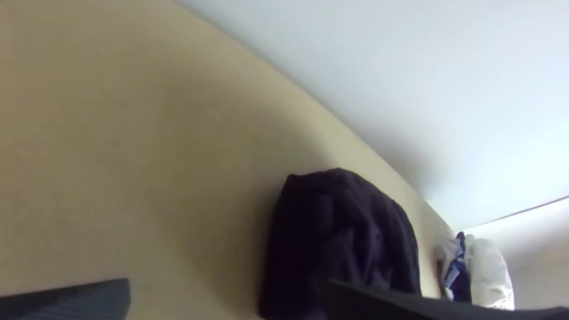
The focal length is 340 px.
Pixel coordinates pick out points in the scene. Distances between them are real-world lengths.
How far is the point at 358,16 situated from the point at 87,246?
0.539 metres

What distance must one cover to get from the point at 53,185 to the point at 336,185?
0.296 meters

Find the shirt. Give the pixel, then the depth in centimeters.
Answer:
[347,227], 36.7 centimeters

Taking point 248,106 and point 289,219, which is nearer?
point 289,219

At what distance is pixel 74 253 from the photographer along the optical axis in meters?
0.220

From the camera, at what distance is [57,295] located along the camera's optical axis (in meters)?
0.059

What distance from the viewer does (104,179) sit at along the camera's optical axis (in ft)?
0.865

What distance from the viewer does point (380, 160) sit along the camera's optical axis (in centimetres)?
70.1

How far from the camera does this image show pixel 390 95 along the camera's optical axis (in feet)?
2.316

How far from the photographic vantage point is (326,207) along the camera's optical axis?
36.4cm

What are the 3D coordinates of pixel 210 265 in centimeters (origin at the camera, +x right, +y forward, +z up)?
(-7.1, 31.1, -10.2)

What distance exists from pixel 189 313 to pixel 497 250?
2.746 feet

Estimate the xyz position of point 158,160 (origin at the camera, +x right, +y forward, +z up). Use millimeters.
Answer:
(-123, 313, 2)

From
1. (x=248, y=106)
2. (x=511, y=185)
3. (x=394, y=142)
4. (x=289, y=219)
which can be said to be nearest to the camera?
(x=289, y=219)

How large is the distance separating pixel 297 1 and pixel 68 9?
14.28 inches

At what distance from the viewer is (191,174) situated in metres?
0.336

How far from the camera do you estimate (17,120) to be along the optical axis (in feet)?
0.719

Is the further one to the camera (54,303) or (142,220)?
(142,220)
